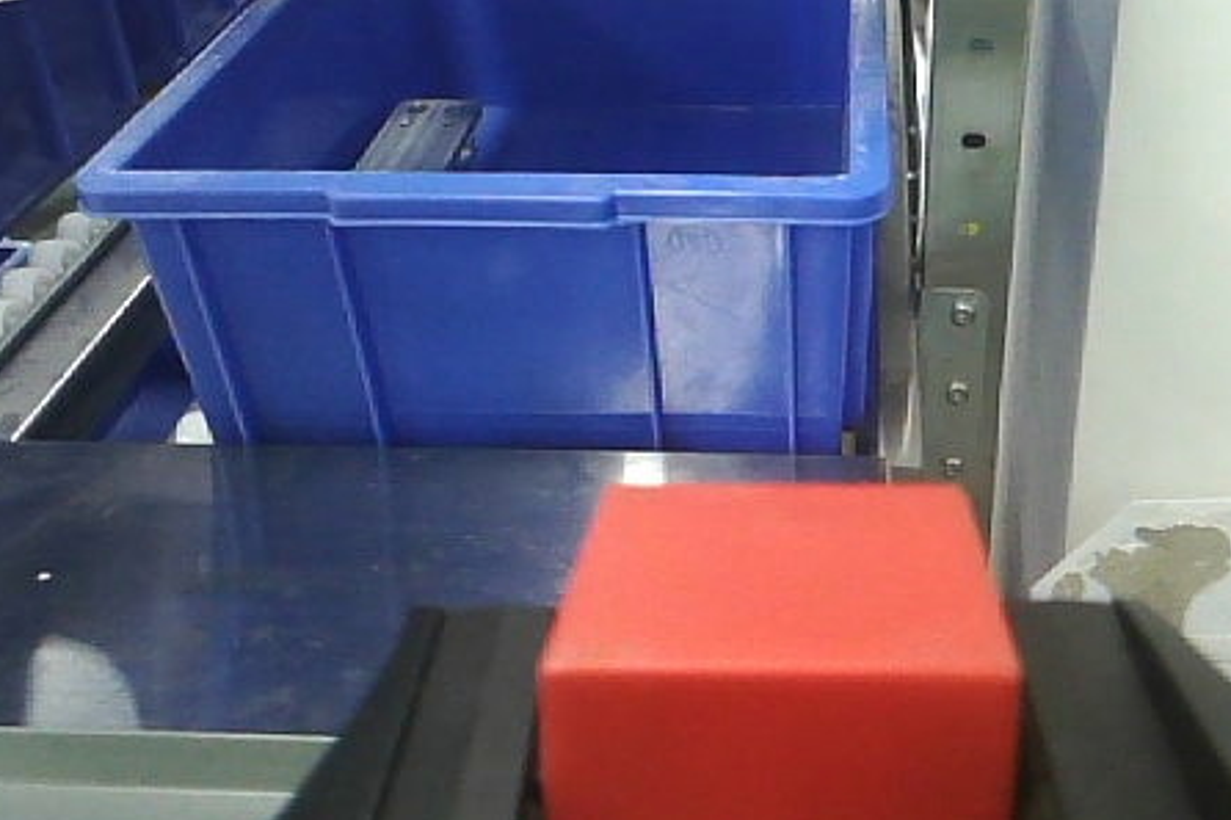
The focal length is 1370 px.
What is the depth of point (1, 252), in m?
0.89
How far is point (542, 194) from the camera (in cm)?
56.9
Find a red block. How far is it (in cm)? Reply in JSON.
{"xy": [782, 719], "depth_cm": 8.7}
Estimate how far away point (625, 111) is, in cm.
102.5
